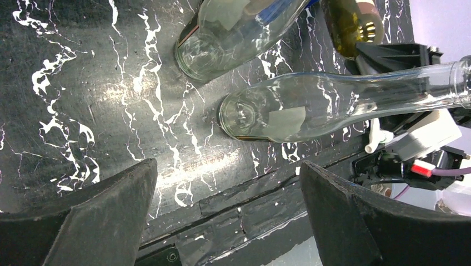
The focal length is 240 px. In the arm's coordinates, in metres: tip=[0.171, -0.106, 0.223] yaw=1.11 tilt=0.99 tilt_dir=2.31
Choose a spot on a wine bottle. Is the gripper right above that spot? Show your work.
Wine bottle: at (354, 21)
Spot straight below the gripper: (155, 150)
Error right in the image: about 0.272 m
Error up in the image: about 0.197 m
Image right, in the arm's axes = (cos(yaw), sin(yaw)) = (cos(1.11), sin(1.11)) = (0.445, 0.896)
Image up, in the arm's axes = (-sin(yaw), cos(yaw)) = (-0.896, 0.445)
Move = error right * image right + error up * image up = 0.272 * (0.445, 0.896) + 0.197 * (-0.896, 0.445) = (-0.055, 0.331) m
New position = tip + move = (0.171, -0.106) + (-0.055, 0.331) = (0.116, 0.225) m
Length of the move = sqrt((-0.055)^2 + 0.331^2) = 0.336 m
Lined up (within 0.02 m)? 0.336 >= 0.02, so no
